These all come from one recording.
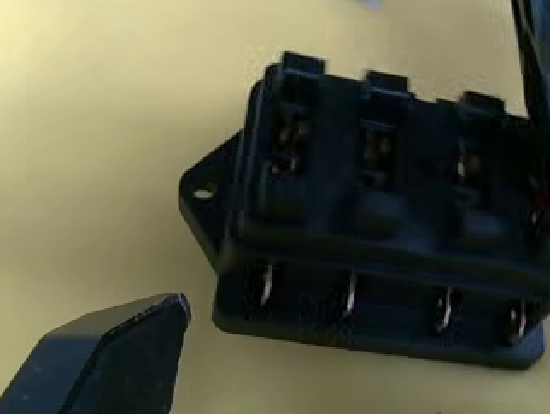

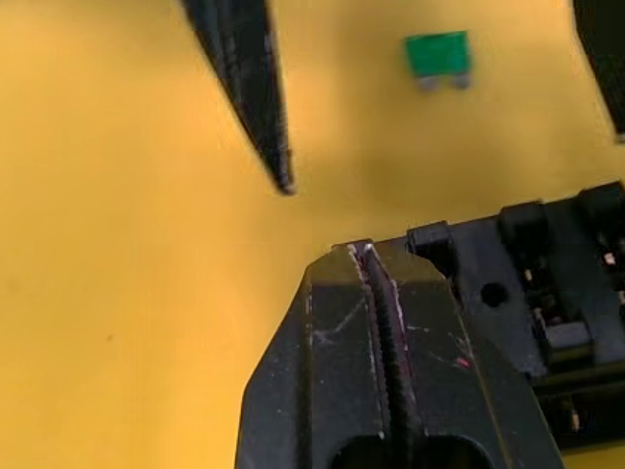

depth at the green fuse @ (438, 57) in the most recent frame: 0.160 m
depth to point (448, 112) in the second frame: 0.153 m
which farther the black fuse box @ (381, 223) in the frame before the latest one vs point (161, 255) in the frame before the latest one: point (161, 255) in the frame before the latest one
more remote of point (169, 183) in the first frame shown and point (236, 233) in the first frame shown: point (169, 183) in the first frame shown
